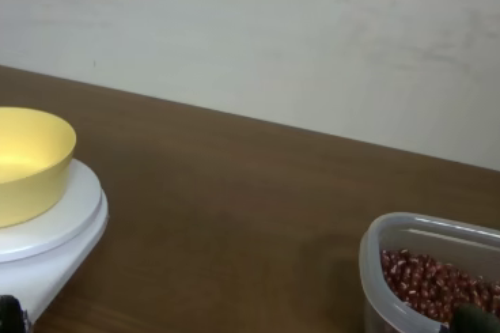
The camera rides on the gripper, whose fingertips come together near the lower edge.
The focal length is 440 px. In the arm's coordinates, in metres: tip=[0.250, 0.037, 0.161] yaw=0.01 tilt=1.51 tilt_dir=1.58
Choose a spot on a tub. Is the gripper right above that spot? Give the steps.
Tub: pixel (488, 284)
Where the gripper would land: below the image
Offset right in the image ≈ 0.195 m
Offset up in the image ≈ 0.171 m
Image right, in the arm's axes = (cos(yaw), sin(yaw)) = (cos(0.01), sin(0.01)) = (1.000, 0.010)
Image up, in the arm's axes = (-sin(yaw), cos(yaw)) = (-0.010, 1.000)
Move = offset right × image right + offset up × image up = 0.195 × (1.000, 0.010) + 0.171 × (-0.010, 1.000) = (0.193, 0.173) m
Goal = tip + move = (0.250, 0.037) + (0.193, 0.173) = (0.443, 0.210) m
Distance to move = √(0.193² + 0.173²) = 0.259 m
Lined up (within 0.02 m)? 0.259 ≥ 0.02, so no
